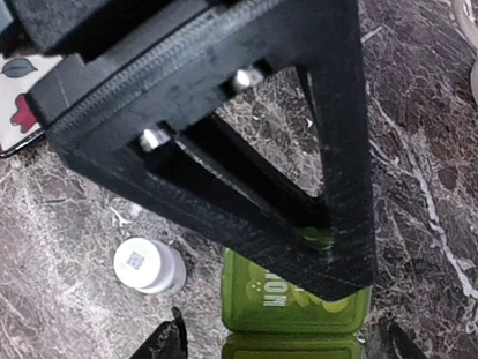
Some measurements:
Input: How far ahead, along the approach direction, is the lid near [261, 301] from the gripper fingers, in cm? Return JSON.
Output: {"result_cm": 1.0}
